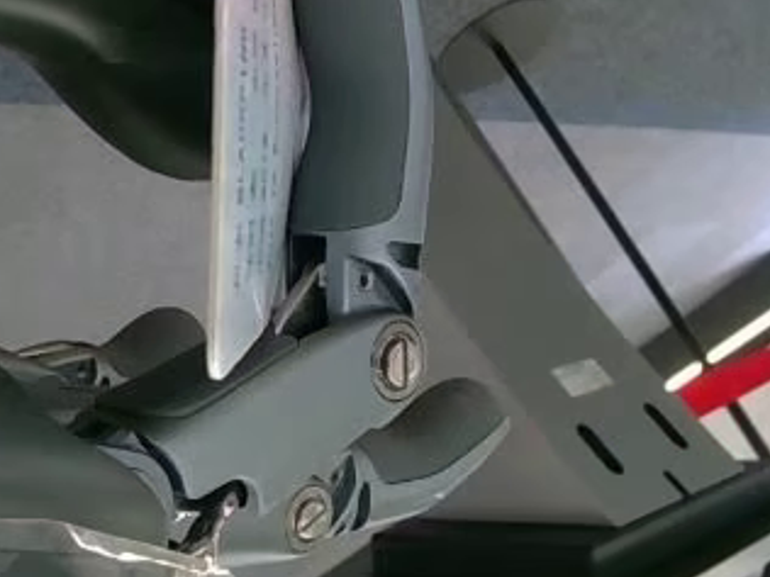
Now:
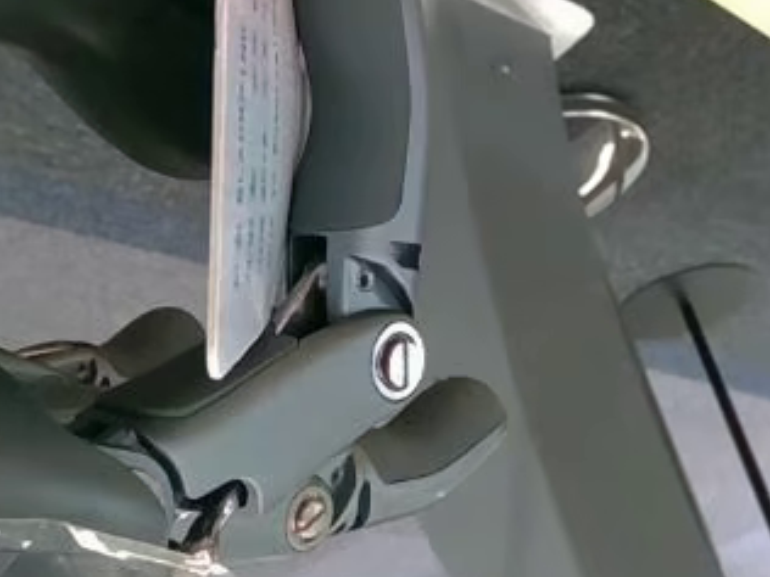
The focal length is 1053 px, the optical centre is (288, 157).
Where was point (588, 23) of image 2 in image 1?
out of view
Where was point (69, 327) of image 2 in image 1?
out of view
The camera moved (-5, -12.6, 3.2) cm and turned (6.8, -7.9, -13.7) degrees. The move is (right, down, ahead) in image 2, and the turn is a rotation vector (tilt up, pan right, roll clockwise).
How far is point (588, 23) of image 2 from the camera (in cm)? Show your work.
In image 1: out of view, so can't triangulate
Depth by eye ~ 137.2 cm
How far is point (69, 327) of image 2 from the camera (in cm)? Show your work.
In image 1: out of view, so can't triangulate
Depth by eye ~ 177.8 cm
